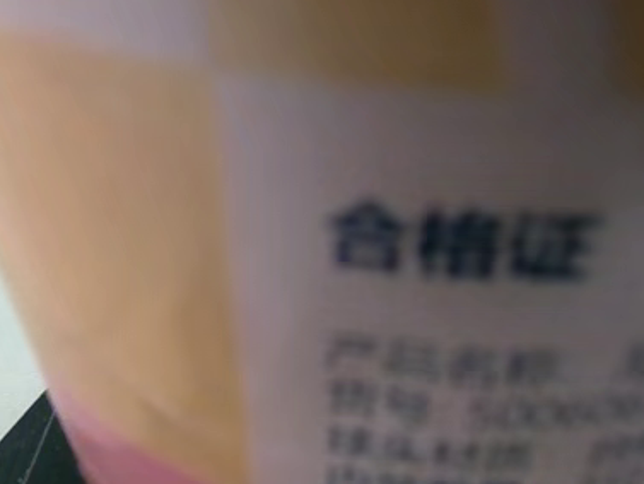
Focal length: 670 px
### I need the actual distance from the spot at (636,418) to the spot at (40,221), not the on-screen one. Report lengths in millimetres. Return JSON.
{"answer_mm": 55}

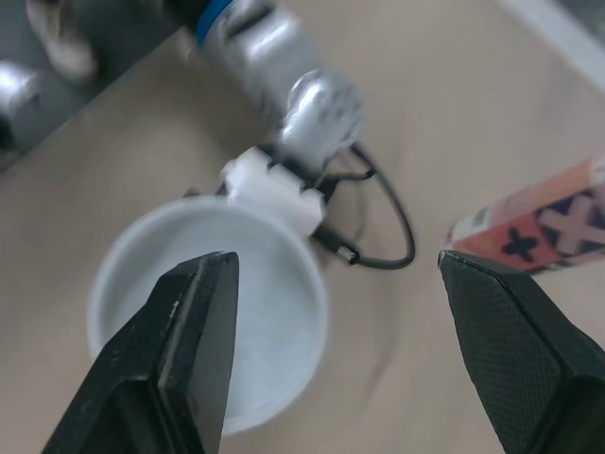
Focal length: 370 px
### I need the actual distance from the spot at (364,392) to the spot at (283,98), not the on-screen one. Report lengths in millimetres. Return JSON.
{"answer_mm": 206}

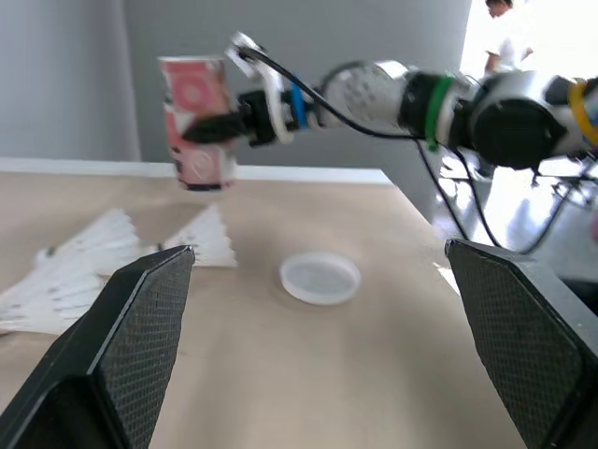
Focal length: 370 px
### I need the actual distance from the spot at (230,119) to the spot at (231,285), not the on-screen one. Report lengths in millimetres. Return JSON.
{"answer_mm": 187}

